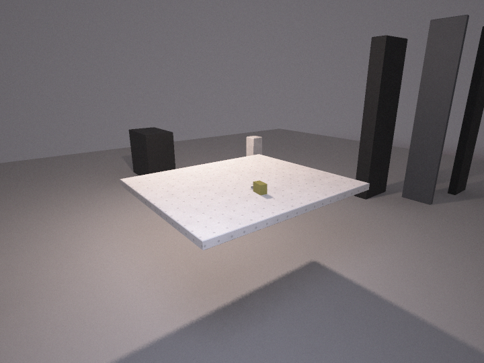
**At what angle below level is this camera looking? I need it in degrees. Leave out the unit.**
18

